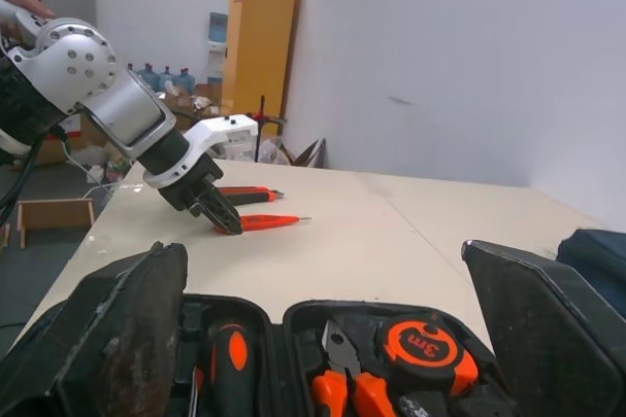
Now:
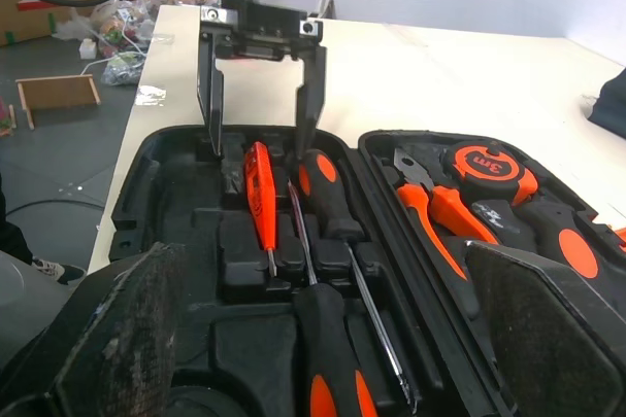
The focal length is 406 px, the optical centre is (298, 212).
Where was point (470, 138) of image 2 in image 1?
[410, 310]
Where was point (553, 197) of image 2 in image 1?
[496, 387]
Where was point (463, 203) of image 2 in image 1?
[389, 397]
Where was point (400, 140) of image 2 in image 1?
[333, 311]
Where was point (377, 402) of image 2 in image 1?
out of view
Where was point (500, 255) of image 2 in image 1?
on the gripper
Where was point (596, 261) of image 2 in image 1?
out of view
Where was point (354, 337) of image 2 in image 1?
out of view
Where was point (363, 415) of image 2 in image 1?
out of view
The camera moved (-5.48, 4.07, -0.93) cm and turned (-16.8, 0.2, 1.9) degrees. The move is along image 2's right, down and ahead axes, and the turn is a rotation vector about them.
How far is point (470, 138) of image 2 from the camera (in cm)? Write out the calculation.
Match in image 1: (410, 310)
Lens distortion: small
Corrected for the turn = (410, 310) rotated by (16.8, -0.2, -1.9) degrees = (407, 185)
Parallax in x = 407 - 470 = -63 px
Pixels from centre = 407 - 298 = 109 px
Depth = (focal length * move right - pixels from centre * move ahead) / parallax = (406 * (-5.48) - 109 * (-0.93)) / (-63) = (-2224.88 - (-101.37)) / (-63) = -2123.51 / (-63) = 33.7 cm
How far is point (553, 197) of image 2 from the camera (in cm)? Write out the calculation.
Match in image 1: (496, 387)
Lens distortion: small
Corrected for the turn = (496, 387) rotated by (16.8, -0.2, -1.9) degrees = (483, 252)
Parallax in x = 483 - 553 = -70 px
Pixels from centre = 483 - 298 = 185 px
Depth = (focal length * move right - pixels from centre * move ahead) / parallax = (406 * (-5.48) - 185 * (-0.93)) / (-70) = (-2224.88 - (-172.05)) / (-70) = -2052.83 / (-70) = 29.3 cm
